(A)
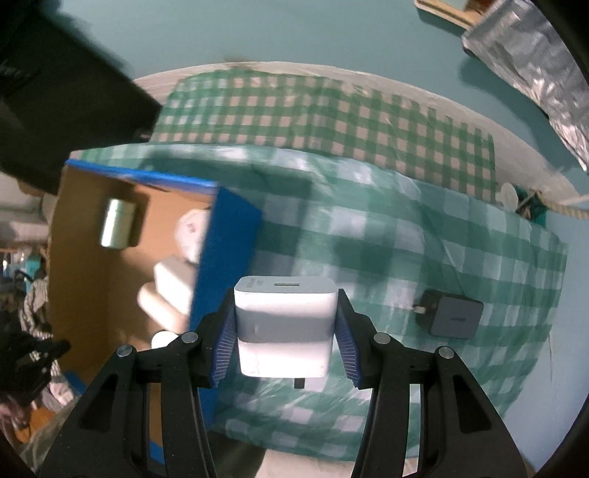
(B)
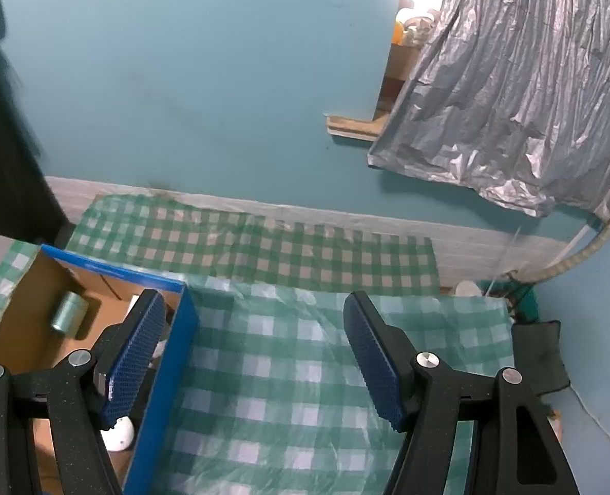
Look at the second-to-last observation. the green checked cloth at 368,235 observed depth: 21.5 cm
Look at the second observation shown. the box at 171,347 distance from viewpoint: 30.5 cm
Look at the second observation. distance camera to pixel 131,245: 85.1 cm
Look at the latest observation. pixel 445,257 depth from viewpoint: 108.8 cm
